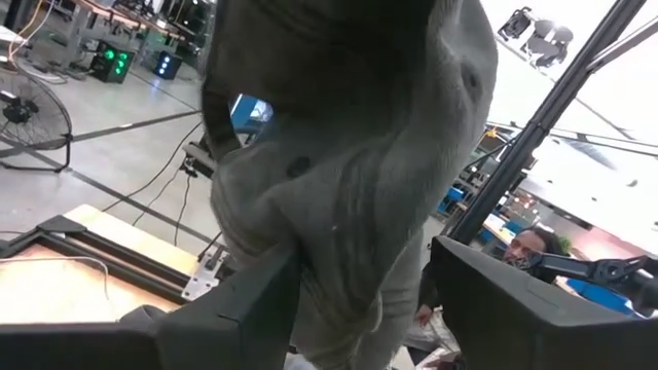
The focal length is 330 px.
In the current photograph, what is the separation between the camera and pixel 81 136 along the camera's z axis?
9.450ft

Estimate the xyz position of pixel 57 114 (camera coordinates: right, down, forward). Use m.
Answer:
(-1.852, -0.502, 2.221)

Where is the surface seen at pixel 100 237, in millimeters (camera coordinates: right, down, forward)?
(-504, 106, 718)

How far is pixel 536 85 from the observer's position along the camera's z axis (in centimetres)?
394.4

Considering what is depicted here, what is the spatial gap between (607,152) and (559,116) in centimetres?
427.7

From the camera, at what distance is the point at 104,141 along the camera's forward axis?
121.19 inches

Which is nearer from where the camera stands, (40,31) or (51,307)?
(51,307)

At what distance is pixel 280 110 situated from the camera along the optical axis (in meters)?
0.13

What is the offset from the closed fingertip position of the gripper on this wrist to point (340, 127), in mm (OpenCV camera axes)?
(-7, -40, 2)

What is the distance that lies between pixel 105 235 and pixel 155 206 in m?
2.04

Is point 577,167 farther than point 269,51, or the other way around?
point 577,167

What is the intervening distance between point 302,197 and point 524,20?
4536 mm

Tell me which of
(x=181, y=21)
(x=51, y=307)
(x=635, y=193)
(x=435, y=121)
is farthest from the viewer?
(x=181, y=21)

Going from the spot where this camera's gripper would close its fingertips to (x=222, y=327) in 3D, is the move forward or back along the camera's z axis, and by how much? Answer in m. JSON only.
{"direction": "back", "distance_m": 0.055}

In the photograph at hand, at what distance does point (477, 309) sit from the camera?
78mm

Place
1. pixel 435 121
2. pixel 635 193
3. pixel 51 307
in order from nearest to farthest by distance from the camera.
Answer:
pixel 435 121, pixel 51 307, pixel 635 193

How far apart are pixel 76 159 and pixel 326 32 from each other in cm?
316.1

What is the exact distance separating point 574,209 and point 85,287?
4.83 m

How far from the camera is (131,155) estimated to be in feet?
10.33

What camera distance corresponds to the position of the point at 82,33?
4.17 metres

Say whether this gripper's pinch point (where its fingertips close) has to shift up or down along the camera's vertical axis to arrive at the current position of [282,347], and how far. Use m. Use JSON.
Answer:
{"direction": "down", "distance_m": 0.021}

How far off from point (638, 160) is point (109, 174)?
17.583ft

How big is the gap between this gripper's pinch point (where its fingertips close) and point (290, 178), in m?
0.03

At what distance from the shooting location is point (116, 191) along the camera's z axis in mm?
2476

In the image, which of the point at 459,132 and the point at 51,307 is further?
the point at 51,307

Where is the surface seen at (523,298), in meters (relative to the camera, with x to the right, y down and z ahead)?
(0.037, 0.021, 0.063)

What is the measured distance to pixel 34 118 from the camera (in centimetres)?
220.9
